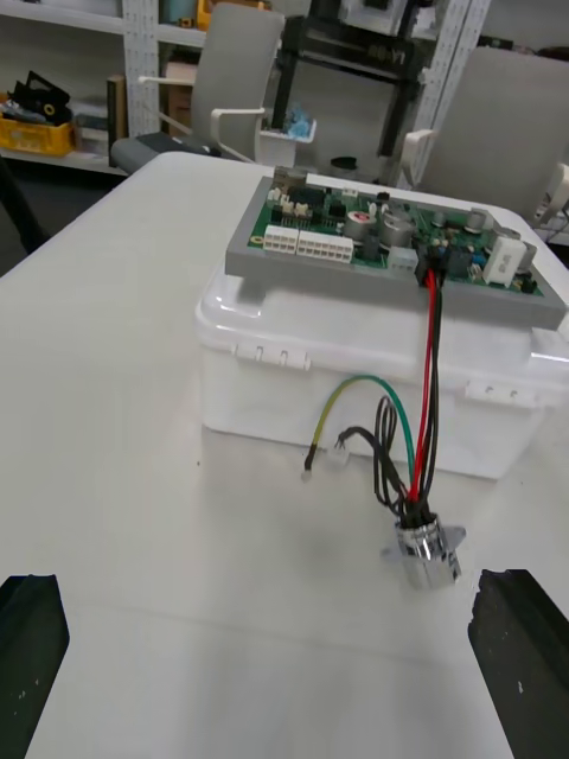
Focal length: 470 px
A ruler laid along the white connector at column 307, row 243 would read about 3 cm.
The estimated depth of the white block at column 504, row 259 from the camera is 26 cm.
